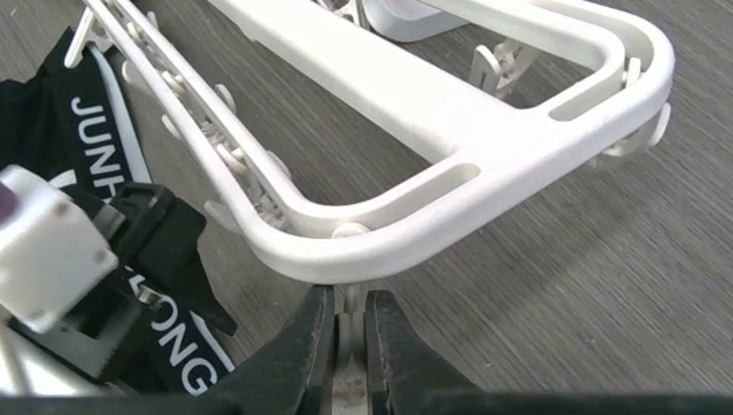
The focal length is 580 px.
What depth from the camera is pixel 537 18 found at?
194 mm

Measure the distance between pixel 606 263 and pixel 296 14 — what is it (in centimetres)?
18.2

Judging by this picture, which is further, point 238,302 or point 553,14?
point 238,302

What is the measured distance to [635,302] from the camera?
26.8 centimetres

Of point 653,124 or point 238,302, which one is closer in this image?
point 653,124

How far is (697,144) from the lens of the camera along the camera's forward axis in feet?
0.95

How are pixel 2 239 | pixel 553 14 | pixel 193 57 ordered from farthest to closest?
pixel 193 57 > pixel 553 14 > pixel 2 239

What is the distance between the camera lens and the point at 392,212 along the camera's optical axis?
138 mm

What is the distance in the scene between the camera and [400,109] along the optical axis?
0.18m

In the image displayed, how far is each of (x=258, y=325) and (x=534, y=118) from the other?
194 mm

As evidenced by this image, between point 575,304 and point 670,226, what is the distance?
60mm

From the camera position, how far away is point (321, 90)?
1.124ft

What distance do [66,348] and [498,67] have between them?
17.8 centimetres

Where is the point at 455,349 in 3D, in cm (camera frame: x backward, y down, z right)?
(-27.5, 6.8, 4.3)

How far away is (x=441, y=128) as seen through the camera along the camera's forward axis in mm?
163

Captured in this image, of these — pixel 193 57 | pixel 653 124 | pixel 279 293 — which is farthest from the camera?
pixel 193 57

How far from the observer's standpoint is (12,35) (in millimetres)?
408

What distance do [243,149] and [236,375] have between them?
90mm

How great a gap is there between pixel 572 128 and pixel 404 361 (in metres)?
0.08

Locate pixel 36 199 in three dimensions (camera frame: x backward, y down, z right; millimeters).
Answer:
(-93, -1, -53)

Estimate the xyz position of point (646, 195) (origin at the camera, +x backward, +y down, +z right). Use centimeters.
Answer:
(-28.6, -0.6, 13.7)

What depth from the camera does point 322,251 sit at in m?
0.12
